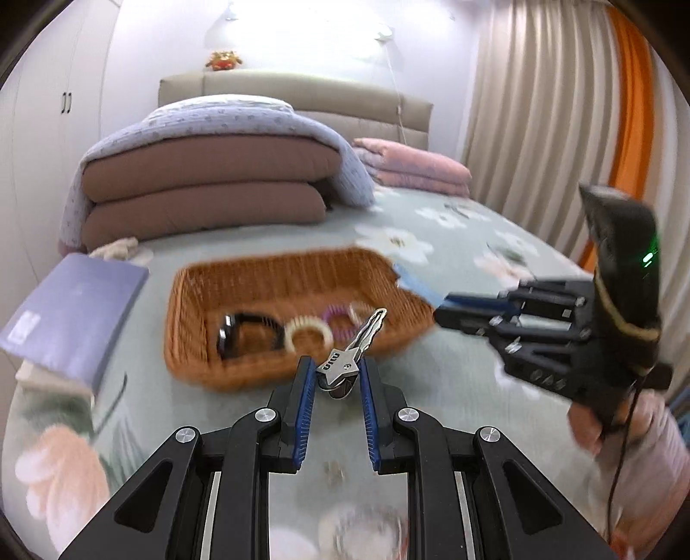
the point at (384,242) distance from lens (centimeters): 60
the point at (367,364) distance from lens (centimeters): 11
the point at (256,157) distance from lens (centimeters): 51
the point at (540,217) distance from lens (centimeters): 138
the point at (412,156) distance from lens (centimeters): 117
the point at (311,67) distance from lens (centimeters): 125
